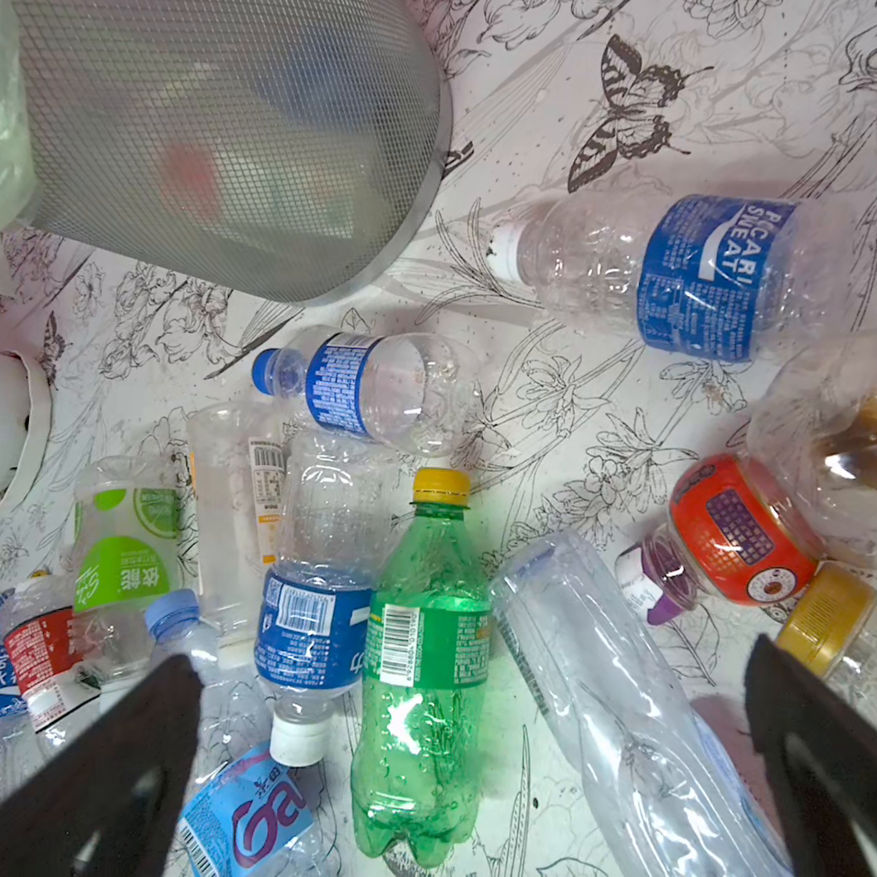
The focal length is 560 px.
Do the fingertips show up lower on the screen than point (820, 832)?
No
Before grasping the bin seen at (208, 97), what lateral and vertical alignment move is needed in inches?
Left 4.5 in, up 3.1 in
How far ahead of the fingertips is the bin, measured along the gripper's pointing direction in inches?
Roughly 7.8 in
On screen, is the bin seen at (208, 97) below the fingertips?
No
